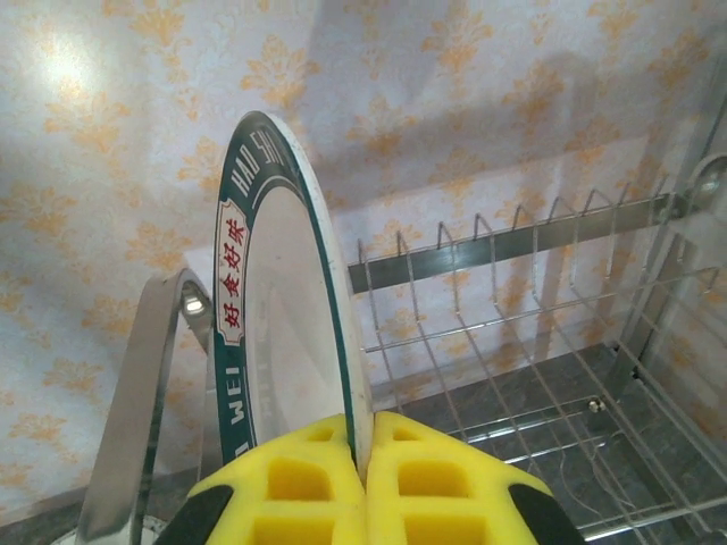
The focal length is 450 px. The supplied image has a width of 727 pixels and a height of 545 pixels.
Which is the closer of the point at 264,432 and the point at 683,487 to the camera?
the point at 264,432

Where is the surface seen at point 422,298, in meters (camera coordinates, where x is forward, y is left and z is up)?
(0.517, -0.063, -0.034)

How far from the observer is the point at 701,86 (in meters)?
0.428

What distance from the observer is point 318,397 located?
0.172m

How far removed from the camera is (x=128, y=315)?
0.430 meters

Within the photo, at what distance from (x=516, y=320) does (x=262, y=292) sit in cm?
46.4

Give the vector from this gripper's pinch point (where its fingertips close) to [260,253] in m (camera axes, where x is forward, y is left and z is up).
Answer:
(0.095, 0.046, 0.042)

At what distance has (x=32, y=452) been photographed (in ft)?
1.675

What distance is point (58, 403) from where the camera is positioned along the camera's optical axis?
1.563 ft

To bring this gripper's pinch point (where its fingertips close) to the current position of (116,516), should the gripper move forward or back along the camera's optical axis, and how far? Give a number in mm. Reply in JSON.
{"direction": "forward", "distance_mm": 61}

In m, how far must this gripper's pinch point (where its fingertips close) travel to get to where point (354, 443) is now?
0.020

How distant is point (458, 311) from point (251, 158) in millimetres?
419

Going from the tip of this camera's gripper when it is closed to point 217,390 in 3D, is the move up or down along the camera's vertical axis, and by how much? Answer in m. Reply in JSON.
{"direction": "down", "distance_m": 0.025}

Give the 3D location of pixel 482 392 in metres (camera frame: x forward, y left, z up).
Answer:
(0.624, -0.161, -0.174)

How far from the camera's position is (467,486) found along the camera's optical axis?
0.068m

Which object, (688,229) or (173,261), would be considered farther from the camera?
(173,261)

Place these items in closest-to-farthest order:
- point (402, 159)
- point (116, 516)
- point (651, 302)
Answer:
point (116, 516), point (402, 159), point (651, 302)

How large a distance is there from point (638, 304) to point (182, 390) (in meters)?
0.609

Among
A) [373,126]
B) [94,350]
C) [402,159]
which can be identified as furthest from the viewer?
[94,350]

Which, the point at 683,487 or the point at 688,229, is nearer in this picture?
the point at 688,229

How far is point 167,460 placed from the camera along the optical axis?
22.85 inches

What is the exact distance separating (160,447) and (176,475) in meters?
0.059

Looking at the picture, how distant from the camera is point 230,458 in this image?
212 mm

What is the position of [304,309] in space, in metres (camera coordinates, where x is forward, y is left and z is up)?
(0.168, 0.024, -0.015)

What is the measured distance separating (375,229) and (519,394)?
0.343m

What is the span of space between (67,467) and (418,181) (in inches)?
21.44

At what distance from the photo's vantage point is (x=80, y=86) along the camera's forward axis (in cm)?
30.5
